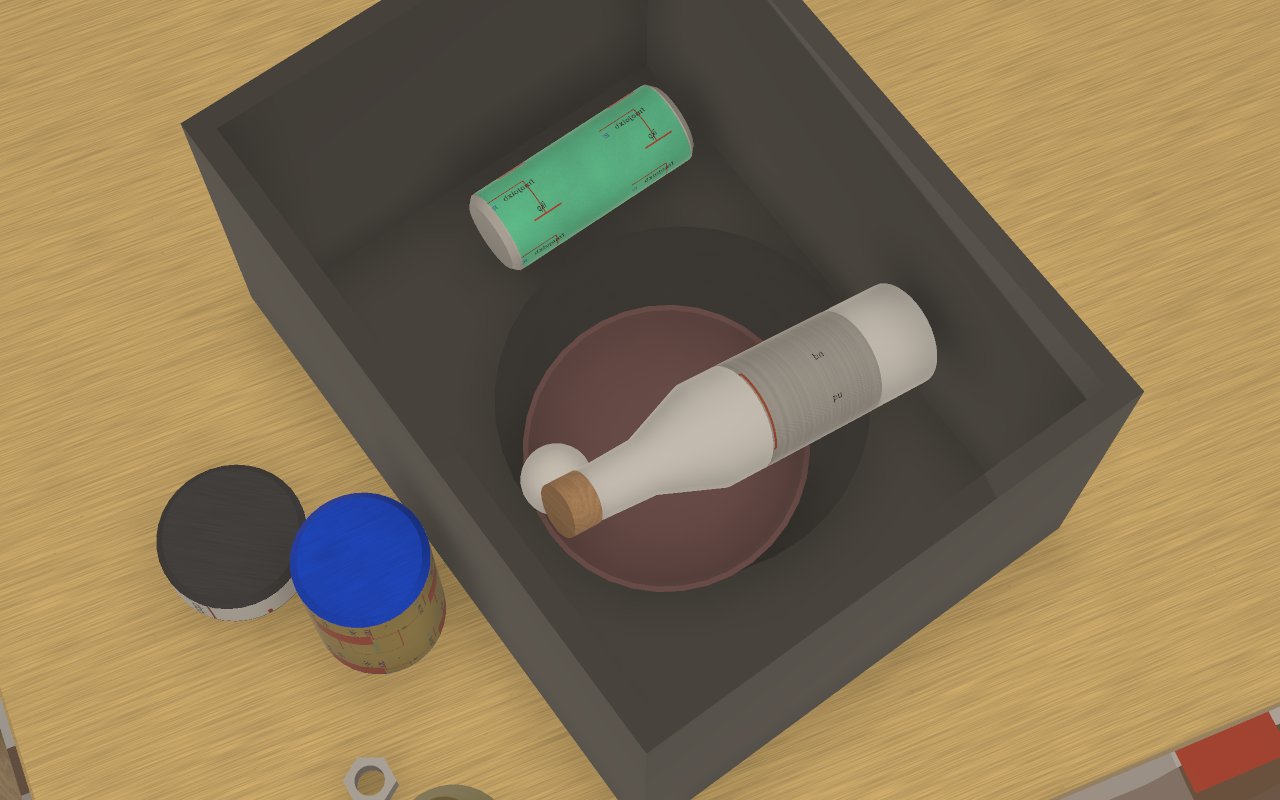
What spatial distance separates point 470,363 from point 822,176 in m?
0.240

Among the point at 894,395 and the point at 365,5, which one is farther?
the point at 365,5

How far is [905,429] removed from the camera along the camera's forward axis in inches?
49.80

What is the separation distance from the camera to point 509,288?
1.296m

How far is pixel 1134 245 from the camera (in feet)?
4.303

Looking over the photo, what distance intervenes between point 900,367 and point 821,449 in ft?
0.362

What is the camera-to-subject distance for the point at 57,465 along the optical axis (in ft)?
4.125

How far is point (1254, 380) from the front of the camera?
4.201 ft

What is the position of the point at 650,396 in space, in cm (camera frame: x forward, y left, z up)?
(123.8, -0.6, 0.2)

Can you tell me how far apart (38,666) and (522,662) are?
276 mm

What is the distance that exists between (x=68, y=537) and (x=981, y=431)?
52.9cm

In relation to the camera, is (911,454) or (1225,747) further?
(1225,747)

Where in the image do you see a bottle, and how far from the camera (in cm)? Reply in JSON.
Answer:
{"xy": [757, 407], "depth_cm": 110.7}

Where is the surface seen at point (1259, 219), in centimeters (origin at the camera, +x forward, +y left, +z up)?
(131.8, -38.1, 11.1)

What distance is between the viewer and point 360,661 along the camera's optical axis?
1.184 metres

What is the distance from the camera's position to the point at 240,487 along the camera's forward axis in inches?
47.88

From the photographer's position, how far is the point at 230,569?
119.9 cm

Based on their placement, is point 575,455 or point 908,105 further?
point 908,105
